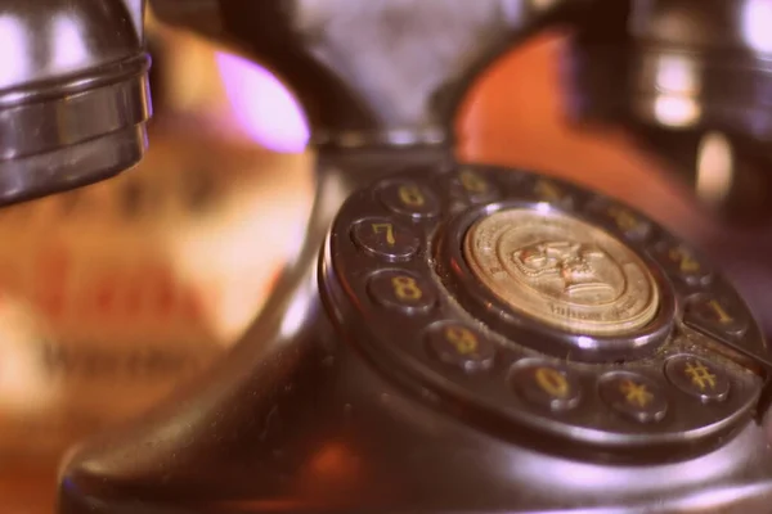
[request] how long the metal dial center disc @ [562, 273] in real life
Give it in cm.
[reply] 4 centimetres
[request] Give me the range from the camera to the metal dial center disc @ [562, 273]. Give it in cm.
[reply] 26 centimetres
